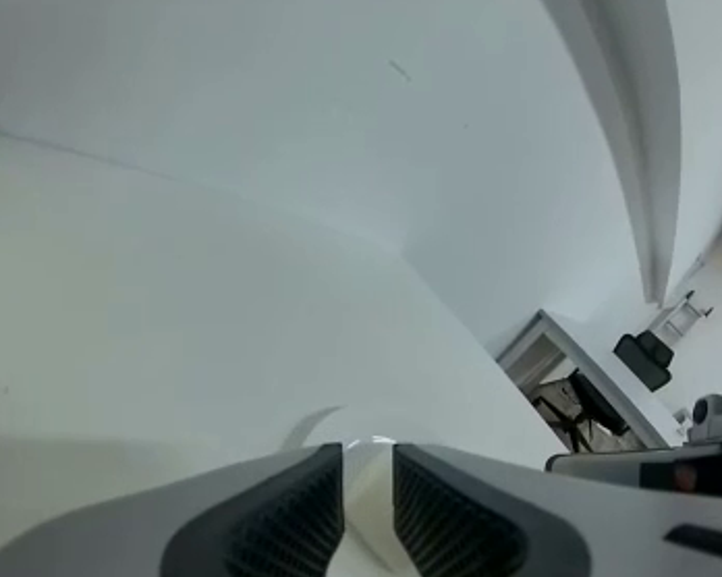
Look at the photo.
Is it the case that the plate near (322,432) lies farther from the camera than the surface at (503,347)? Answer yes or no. no
